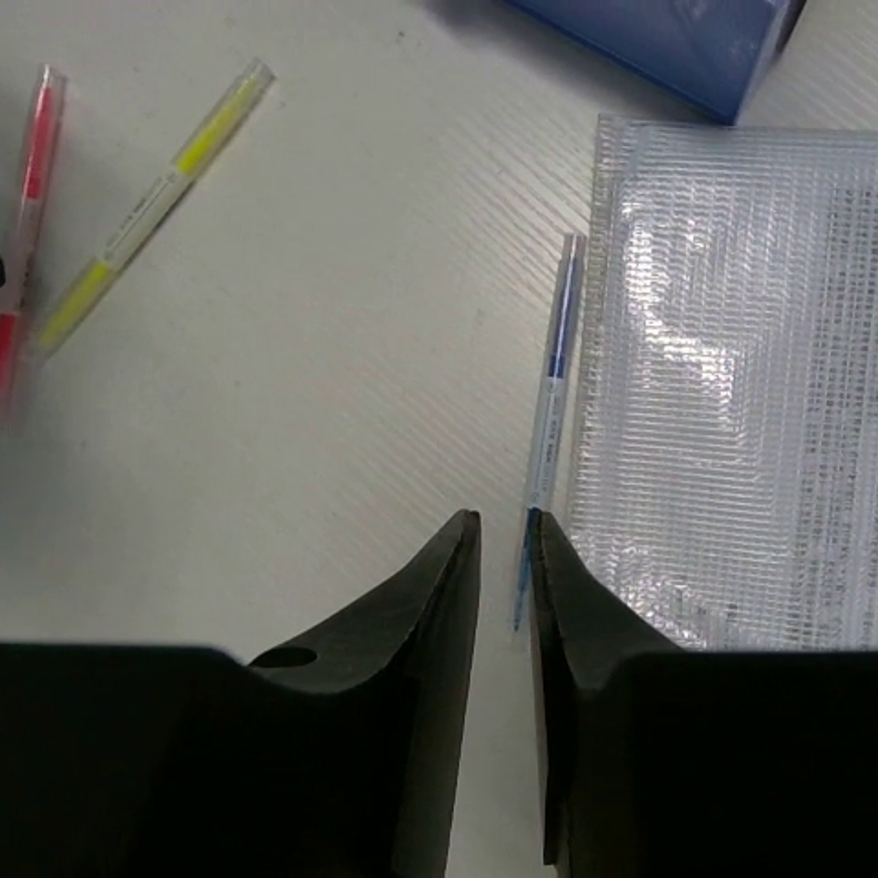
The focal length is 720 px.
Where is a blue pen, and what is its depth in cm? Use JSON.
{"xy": [567, 291], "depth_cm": 26.5}
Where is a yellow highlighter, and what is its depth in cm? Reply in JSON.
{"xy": [231, 110], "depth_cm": 28.1}
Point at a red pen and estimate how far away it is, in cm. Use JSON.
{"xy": [41, 141], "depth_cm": 29.1}
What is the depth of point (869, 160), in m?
0.250
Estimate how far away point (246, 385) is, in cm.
28.2
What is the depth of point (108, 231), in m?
0.289
